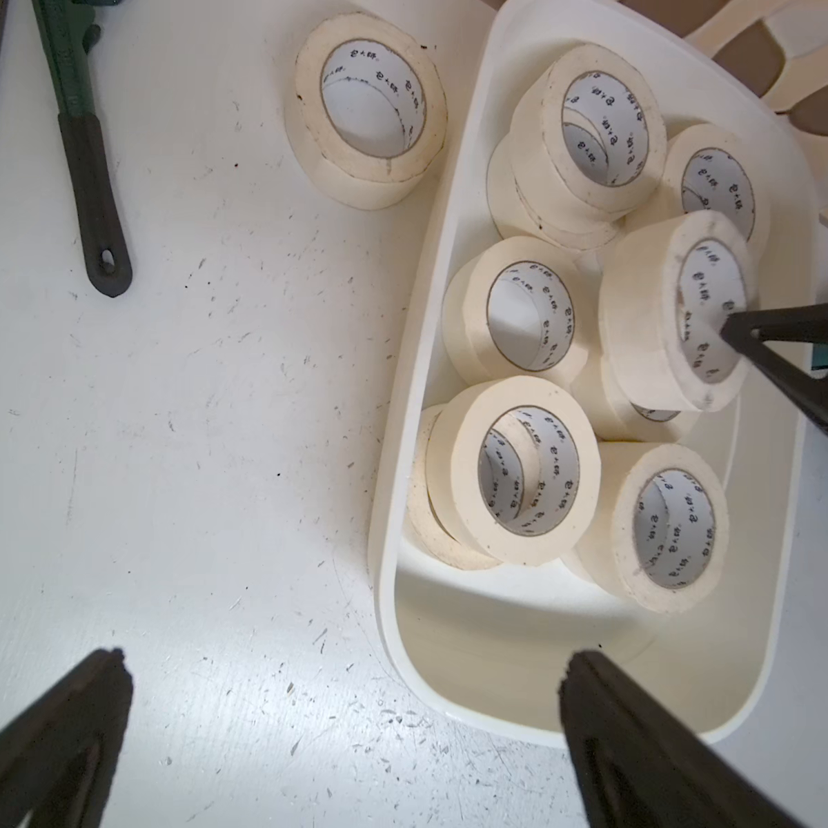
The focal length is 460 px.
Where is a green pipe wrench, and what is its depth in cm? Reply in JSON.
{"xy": [81, 130], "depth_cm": 28.9}
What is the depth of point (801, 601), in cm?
47.7
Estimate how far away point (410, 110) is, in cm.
35.6
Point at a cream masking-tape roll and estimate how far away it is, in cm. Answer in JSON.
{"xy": [366, 105], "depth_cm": 36.4}
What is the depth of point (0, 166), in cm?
28.9
